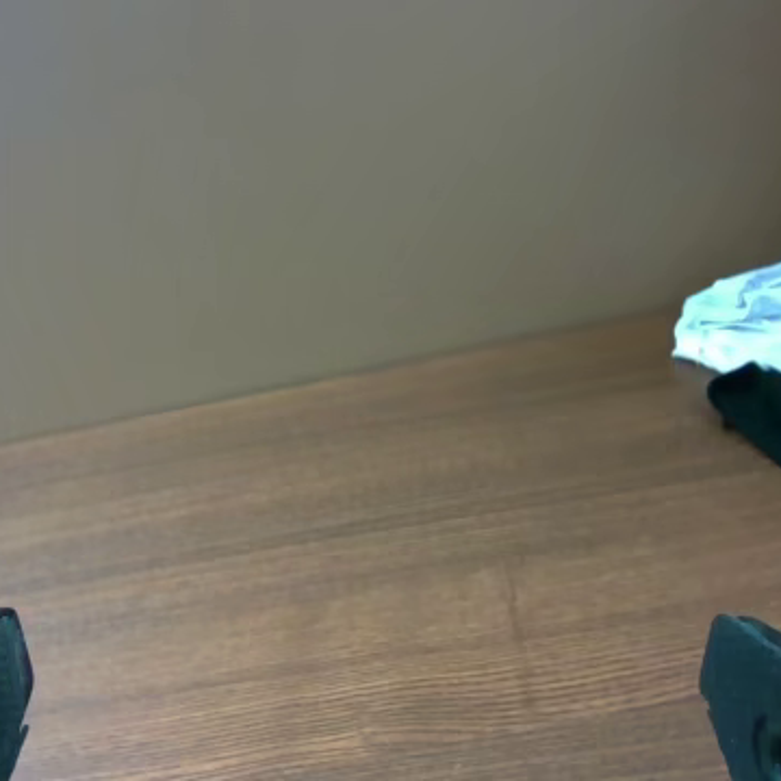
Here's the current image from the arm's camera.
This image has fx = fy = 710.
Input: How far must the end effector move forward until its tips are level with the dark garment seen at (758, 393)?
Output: The dark garment seen at (758, 393): 0.332 meters.
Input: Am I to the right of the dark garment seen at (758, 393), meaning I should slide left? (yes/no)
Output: no
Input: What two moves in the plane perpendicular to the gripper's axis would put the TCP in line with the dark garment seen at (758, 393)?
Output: Shift 0.236 meters right and 0.116 meters down.
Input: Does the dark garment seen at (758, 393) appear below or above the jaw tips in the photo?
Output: The dark garment seen at (758, 393) appears above the jaw tips in the photo.
